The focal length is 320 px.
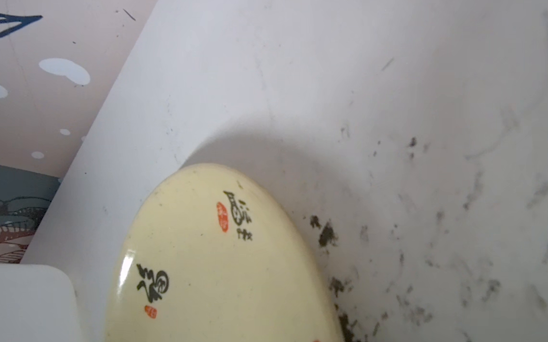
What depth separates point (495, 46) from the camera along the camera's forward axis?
0.078 m

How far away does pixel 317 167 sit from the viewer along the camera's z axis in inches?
4.63

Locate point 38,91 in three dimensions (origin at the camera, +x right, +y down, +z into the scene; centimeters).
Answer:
(-16.6, -5.3, 28.8)

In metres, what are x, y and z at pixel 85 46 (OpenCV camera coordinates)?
(-0.126, -0.079, 0.269)

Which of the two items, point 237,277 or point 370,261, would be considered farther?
point 237,277

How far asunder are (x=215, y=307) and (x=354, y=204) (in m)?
0.072

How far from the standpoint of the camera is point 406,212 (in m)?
0.090

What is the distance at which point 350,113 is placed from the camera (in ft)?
0.362

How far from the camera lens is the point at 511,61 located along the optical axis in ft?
0.244

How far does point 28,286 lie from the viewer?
0.831ft

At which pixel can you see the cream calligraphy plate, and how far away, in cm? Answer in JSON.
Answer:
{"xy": [209, 318], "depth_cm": 13.8}

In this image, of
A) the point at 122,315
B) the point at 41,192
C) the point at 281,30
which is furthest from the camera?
the point at 41,192

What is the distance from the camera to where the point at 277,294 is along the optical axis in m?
0.111

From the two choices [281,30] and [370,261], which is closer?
[370,261]

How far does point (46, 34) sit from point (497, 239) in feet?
0.959

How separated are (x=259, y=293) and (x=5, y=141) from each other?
0.288 m

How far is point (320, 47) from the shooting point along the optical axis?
0.410 ft

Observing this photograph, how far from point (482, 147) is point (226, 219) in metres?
0.092
